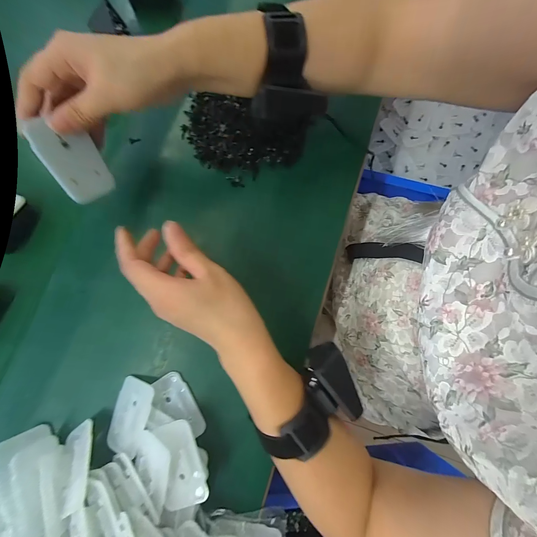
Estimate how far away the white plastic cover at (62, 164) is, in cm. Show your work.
Edge pixels: (38, 117), (99, 198)
Actual size: about 8.9 cm
Size in pixels = sqrt((99 - 38)^2 + (198 - 117)^2) = 101 px
Focal length: about 270 px
Depth = focal length * actual size / size in pixels = 270 * 8.9 / 101 = 23.8 cm
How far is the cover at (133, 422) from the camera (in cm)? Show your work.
Edge pixels: (142, 380), (116, 453)
Actual size: about 7.7 cm
Size in pixels = sqrt((142 - 116)^2 + (453 - 380)^2) = 77 px
Depth = focal length * actual size / size in pixels = 270 * 7.7 / 77 = 27.0 cm
